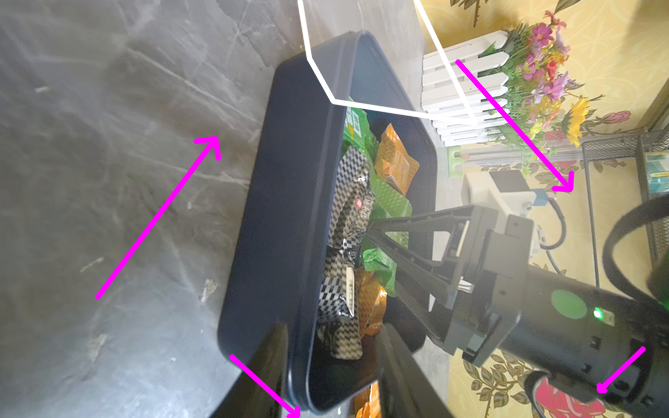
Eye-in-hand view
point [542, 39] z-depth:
32.2 cm
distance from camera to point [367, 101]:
20.5 cm
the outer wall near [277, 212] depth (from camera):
12.7 cm
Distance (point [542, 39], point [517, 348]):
36.6 cm
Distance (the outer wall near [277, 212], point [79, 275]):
7.7 cm
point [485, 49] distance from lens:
37.4 cm
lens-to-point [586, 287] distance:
15.2 cm
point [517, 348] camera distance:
15.7 cm
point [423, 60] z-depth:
43.0 cm
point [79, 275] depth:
8.8 cm
